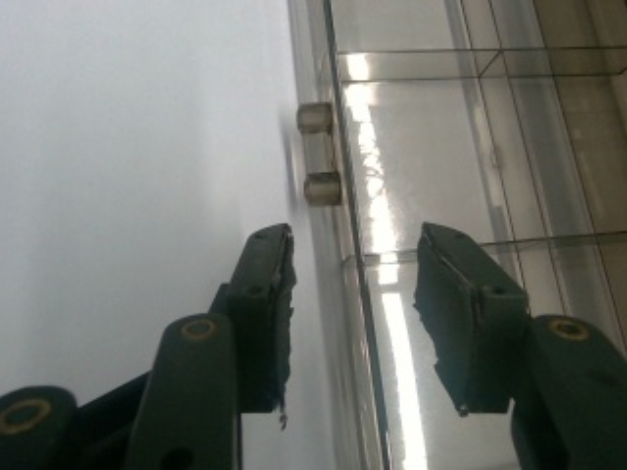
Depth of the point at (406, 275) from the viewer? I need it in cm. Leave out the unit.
15.0
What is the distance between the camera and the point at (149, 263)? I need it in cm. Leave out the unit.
13.9
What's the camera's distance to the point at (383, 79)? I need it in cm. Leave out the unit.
16.6
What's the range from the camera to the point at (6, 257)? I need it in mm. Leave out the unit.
134
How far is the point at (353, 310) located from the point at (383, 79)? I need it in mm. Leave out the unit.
90
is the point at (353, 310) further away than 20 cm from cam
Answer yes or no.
No
